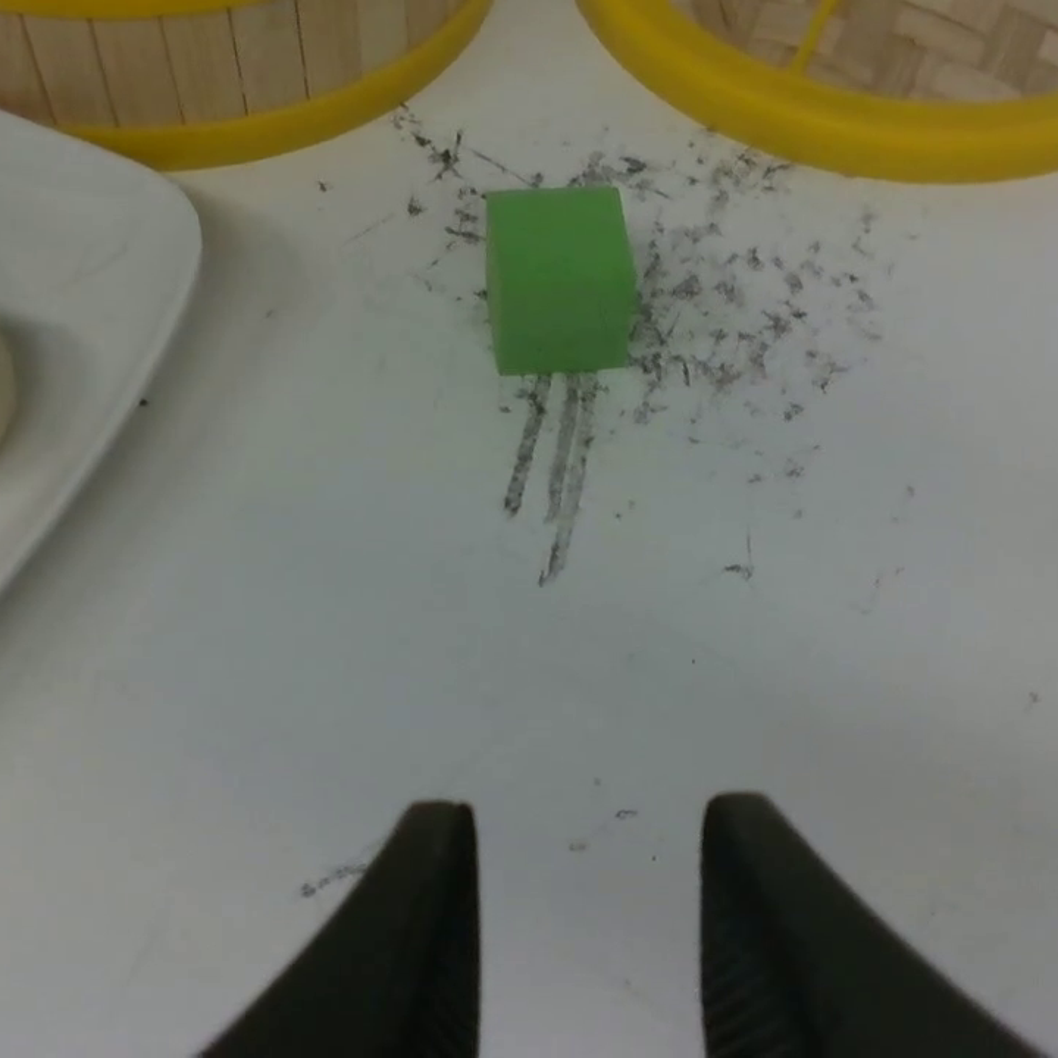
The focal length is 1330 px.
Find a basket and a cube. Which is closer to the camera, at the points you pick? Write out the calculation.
Basket: at (200, 83), depth ≈ 36.8 cm
Cube: at (559, 259), depth ≈ 33.2 cm
Comparison: 33.2 < 36.8
Closer: cube
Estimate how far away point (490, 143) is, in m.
0.403
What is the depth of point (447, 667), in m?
0.309
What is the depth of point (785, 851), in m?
0.103
